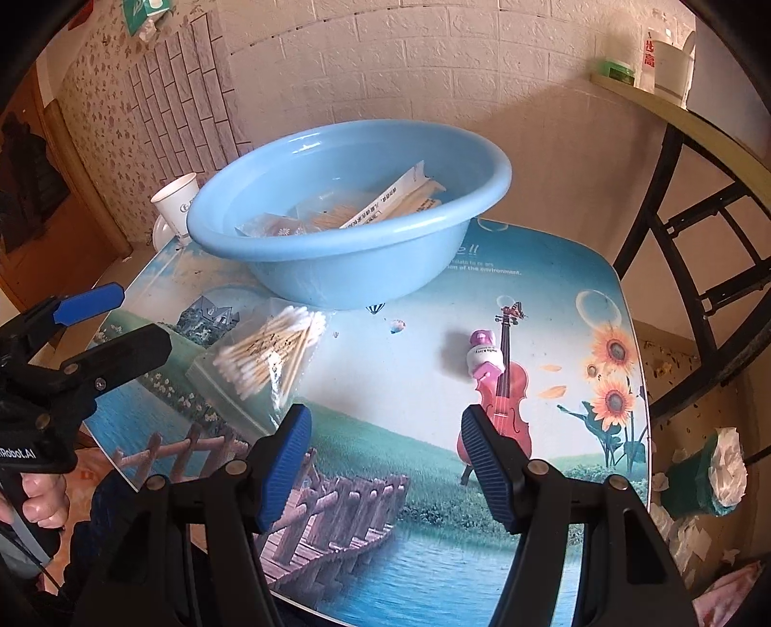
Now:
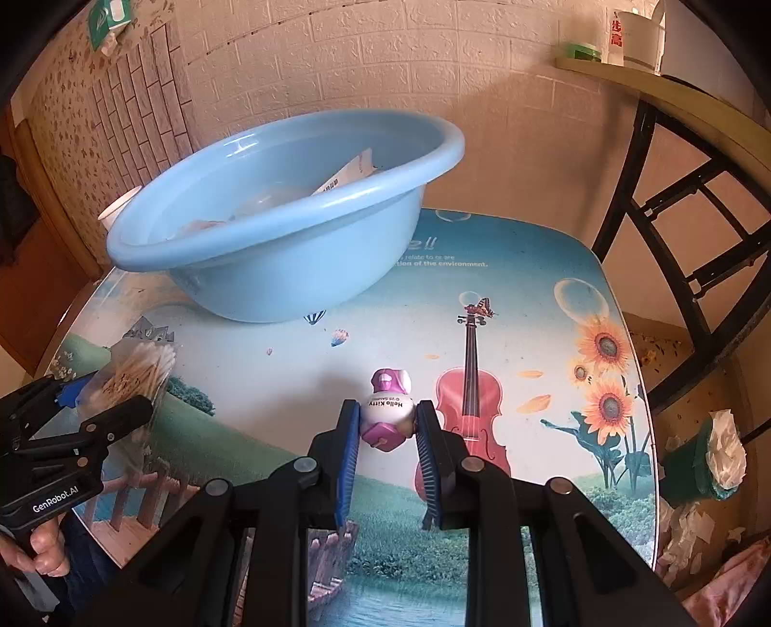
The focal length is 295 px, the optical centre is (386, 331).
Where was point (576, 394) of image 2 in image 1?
[587, 387]
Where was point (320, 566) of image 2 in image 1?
[376, 513]
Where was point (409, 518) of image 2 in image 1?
[451, 474]
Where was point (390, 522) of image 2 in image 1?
[436, 476]
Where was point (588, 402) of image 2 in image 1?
[596, 395]
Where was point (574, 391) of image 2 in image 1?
[585, 385]
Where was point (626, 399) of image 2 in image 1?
[628, 396]
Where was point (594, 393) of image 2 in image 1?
[602, 389]
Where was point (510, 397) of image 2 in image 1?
[534, 384]
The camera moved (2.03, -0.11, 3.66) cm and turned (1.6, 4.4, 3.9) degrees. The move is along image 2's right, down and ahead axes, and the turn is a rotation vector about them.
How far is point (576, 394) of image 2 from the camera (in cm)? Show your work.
In image 1: (587, 387)
Lens distortion: too large to triangulate
Estimated depth: about 14.2 cm
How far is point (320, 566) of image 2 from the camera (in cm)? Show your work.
In image 1: (376, 513)
Lens distortion: too large to triangulate
Estimated depth: about 9.8 cm
